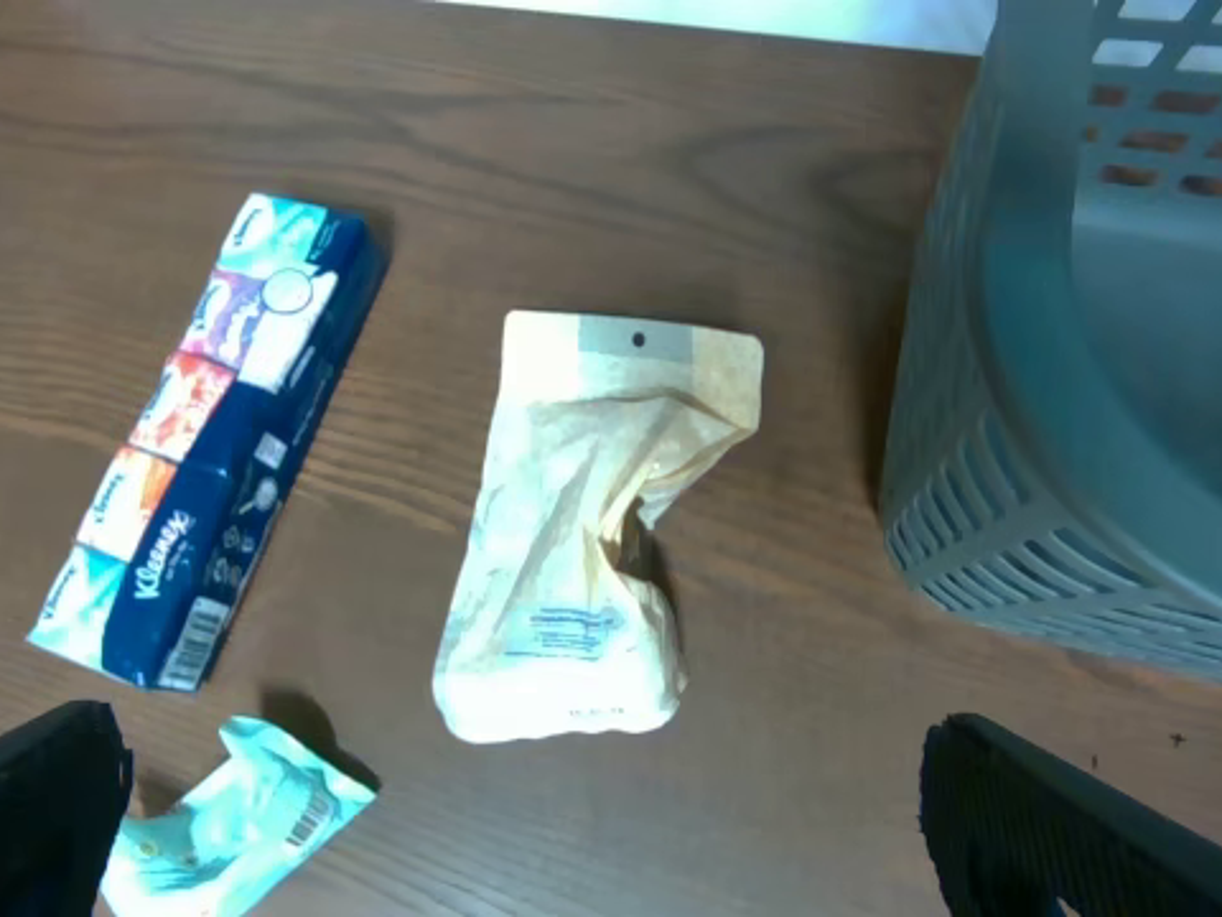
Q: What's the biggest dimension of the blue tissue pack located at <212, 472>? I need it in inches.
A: The object referred to as the blue tissue pack located at <212, 472> is roughly 10.5 inches long.
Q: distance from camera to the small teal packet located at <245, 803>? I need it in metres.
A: The estimated depth of the small teal packet located at <245, 803> from the camera is 0.385 metres.
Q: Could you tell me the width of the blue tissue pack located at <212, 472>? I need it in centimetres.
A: Edge to edge, the blue tissue pack located at <212, 472> spans 8.5 centimetres.
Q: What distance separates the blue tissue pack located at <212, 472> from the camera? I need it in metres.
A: The depth of the blue tissue pack located at <212, 472> is 0.412 metres.
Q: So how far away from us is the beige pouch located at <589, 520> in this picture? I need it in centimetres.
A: In this image, the depth of the beige pouch located at <589, 520> is roughly 38.8 centimetres.
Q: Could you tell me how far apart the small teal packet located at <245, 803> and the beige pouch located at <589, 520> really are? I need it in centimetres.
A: The direct distance between the small teal packet located at <245, 803> and the beige pouch located at <589, 520> works out to 20.8 centimetres.
